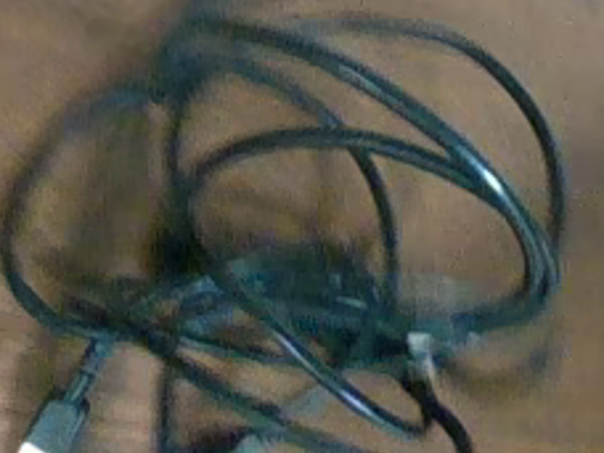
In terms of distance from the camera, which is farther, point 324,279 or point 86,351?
point 324,279

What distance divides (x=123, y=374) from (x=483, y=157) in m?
0.16

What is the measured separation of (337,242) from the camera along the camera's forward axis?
1.059 ft

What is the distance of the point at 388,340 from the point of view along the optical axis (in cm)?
31.5

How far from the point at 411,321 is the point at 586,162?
4.34 inches

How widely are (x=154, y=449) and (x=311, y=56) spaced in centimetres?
15.4

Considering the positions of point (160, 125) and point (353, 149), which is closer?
point (160, 125)

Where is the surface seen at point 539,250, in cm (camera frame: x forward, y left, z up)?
(34.4, -9.5, -1.0)

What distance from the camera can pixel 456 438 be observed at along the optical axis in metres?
0.32

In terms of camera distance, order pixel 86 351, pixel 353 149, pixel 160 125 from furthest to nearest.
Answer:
pixel 353 149, pixel 160 125, pixel 86 351

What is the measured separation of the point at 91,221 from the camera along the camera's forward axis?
0.29 metres

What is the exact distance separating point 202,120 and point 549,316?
0.519 ft

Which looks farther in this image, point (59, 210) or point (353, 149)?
point (353, 149)

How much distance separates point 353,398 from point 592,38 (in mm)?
194

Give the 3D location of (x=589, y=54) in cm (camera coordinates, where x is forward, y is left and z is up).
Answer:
(37.7, -12.4, 7.3)

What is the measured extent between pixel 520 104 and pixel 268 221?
0.12m

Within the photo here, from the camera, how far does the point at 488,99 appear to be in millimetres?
356

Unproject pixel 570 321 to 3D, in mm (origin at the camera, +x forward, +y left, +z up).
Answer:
(350, -111, -39)

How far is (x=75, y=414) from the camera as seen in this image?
276 mm

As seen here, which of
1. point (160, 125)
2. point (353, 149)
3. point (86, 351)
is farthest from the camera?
point (353, 149)

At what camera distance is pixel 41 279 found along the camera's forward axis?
0.29 meters

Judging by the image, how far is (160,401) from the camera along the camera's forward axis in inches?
11.44

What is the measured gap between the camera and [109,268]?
0.29 m
